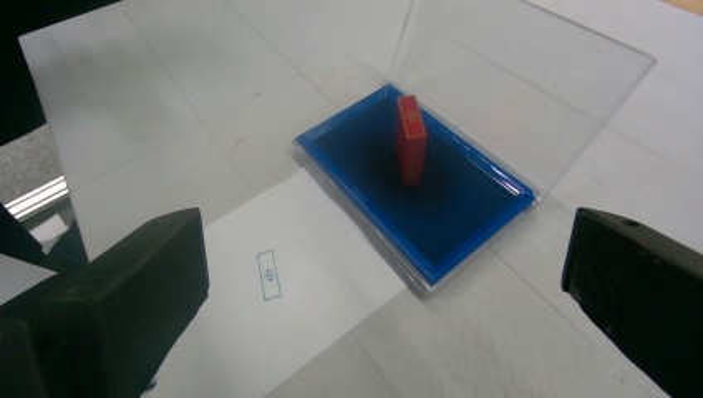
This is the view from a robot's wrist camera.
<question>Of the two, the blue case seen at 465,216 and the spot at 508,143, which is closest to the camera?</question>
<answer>the blue case seen at 465,216</answer>
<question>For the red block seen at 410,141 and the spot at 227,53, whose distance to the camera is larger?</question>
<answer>the spot at 227,53</answer>
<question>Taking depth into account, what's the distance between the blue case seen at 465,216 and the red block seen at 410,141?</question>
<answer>55 mm</answer>
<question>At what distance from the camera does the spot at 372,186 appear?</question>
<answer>219 mm</answer>
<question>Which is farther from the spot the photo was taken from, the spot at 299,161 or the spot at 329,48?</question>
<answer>the spot at 329,48</answer>
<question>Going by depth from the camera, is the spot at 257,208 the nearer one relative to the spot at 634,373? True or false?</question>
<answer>false</answer>
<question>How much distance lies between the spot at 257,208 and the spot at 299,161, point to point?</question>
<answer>45 mm</answer>
